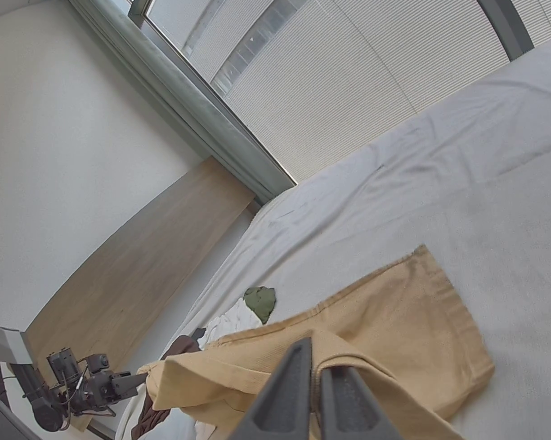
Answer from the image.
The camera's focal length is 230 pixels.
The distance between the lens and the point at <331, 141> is 1205 mm.
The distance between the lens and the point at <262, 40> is 1041 mm.
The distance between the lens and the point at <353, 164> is 880 mm.
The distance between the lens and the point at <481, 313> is 178 mm.
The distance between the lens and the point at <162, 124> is 1405 mm.
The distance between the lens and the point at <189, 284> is 1142 mm.
